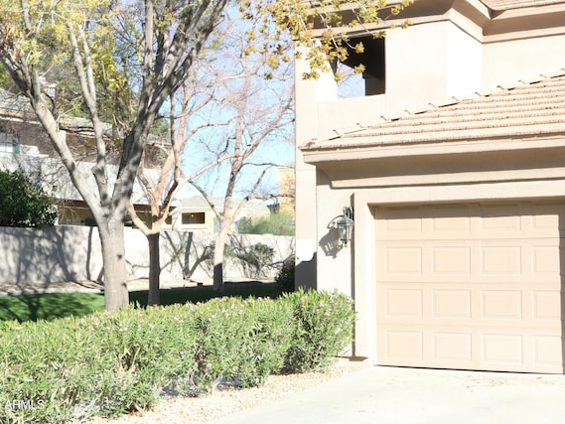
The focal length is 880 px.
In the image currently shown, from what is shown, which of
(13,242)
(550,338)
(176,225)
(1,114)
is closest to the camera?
(550,338)

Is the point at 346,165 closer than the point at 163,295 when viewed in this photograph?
Yes

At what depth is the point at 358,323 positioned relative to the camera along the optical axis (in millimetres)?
12990

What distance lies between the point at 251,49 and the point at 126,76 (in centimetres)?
454

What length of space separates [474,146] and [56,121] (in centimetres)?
727

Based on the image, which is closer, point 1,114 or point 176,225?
point 1,114

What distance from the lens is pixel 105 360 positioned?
879 cm

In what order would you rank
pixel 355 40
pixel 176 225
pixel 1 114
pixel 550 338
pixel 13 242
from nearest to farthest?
pixel 550 338, pixel 355 40, pixel 13 242, pixel 1 114, pixel 176 225

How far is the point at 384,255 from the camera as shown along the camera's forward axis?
13.2 metres

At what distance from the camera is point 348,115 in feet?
58.6

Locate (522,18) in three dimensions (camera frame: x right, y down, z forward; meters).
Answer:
(4.88, -3.93, 17.80)

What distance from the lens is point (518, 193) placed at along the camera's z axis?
1201 centimetres

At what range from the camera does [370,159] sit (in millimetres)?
12926

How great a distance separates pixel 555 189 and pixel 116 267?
7124 millimetres

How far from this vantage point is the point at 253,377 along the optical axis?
11.1m

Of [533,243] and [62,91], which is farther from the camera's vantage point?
[62,91]

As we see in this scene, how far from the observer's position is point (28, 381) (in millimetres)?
7995

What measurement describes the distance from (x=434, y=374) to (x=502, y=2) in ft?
30.0

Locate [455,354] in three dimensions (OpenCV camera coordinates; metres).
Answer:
(2.48, 2.06, 12.61)

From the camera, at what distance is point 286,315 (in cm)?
1171

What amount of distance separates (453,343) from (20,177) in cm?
1954

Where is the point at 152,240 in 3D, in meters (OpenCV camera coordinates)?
(-3.98, 0.88, 26.90)

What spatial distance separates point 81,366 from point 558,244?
6762 millimetres
